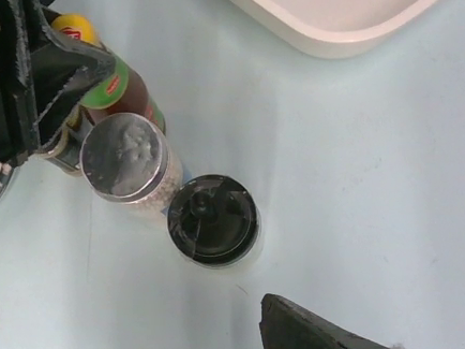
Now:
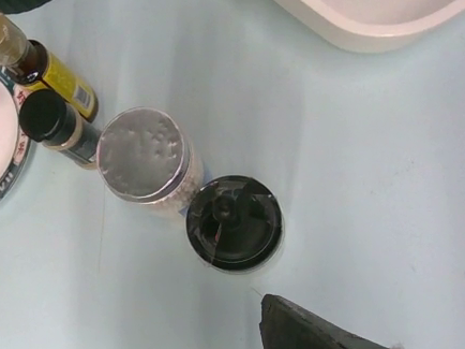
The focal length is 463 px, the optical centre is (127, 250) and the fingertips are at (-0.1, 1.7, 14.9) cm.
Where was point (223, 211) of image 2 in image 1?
[200, 206]
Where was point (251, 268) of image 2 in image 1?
[230, 262]
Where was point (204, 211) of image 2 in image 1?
[183, 209]
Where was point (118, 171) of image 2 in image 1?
[100, 172]
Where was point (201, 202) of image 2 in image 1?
[181, 201]
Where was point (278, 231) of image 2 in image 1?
[253, 225]
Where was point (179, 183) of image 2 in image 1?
[159, 182]
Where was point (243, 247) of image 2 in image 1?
[222, 241]
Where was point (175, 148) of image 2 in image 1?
[153, 150]
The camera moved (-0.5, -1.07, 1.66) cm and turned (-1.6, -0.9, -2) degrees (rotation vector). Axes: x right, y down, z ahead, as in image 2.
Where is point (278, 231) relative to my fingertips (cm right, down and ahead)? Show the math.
Same point in image 1: (253, 225)
Lens distortion: small
With the camera's turn undone = (253, 225) rotated by (1.6, 0.9, 2) degrees = (262, 216)
Disparity in x = 262 − 278 = -16 px
Pixels from centre = 262 − 127 = 135 px
Depth = (focal length × move right − pixels from centre × move ahead) ÷ disparity = (463 × (-0.5) − 135 × 1.66) ÷ (-16) = (-231.5 − 224.1) ÷ (-16) = -455.6 ÷ (-16) = 28.5 cm
Right of the camera = (x − centre x) × depth ÷ focal length = (278 − 127) × 28.5 ÷ 463 = 9.3 cm
Down from the camera = (y − centre y) × depth ÷ focal length = (231 − 250) × 28.5 ÷ 463 = -1.2 cm
From the fingertips = (right, down, depth) − fingertips = (9.3, -1.2, 28.5) − (-0.1, 1.7, 14.9) = (9.4, -2.9, 13.6) cm
If I closed now, would that point be between the fingertips? no
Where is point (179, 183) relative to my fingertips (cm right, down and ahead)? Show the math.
Same point in image 1: (159, 182)
Lens distortion: small
With the camera's turn undone = (159, 182) rotated by (1.6, 0.9, 2) degrees = (169, 170)
Disparity in y = 170 − 183 = -13 px
Pixels from centre = 170 − 250 = -80 px
Depth = (focal length × move down − pixels from centre × move ahead) ÷ disparity = (463 × (-1.07) − (-80) × 1.66) ÷ (-13) = (-495.41 − (-132.8)) ÷ (-13) = -362.61 ÷ (-13) = 27.9 cm
Right of the camera = (x − centre x) × depth ÷ focal length = (179 − 127) × 27.9 ÷ 463 = 3.1 cm
Down from the camera = (y − centre y) × depth ÷ focal length = (183 − 250) × 27.9 ÷ 463 = -4.0 cm
From the fingertips = (right, down, depth) − fingertips = (3.1, -4.0, 27.9) − (-0.1, 1.7, 14.9) = (3.2, -5.7, 13.0) cm
If I closed now, would that point be between the fingertips? no
